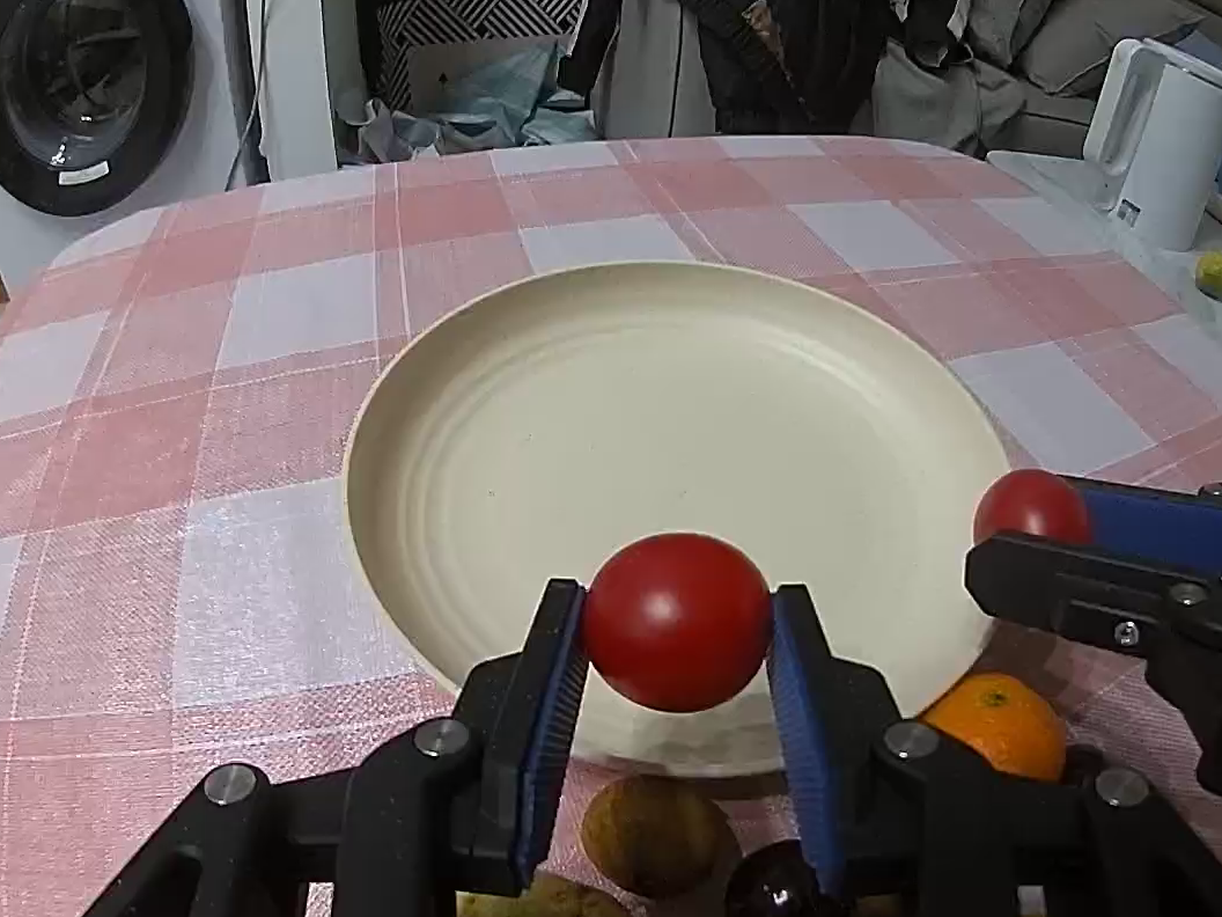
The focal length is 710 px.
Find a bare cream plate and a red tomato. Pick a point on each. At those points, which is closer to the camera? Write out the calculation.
Bare cream plate: pixel (589, 410), depth ≈ 23.6 cm
Red tomato: pixel (679, 609), depth ≈ 10.3 cm
Compare the depths: 10.3 < 23.6
Closer to the camera: red tomato
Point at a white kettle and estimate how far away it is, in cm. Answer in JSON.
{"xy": [1161, 123], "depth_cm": 58.5}
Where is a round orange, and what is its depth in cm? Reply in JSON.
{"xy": [994, 713], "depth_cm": 13.4}
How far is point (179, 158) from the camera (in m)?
0.878
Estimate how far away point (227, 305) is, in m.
0.277
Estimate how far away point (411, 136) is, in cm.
115.3
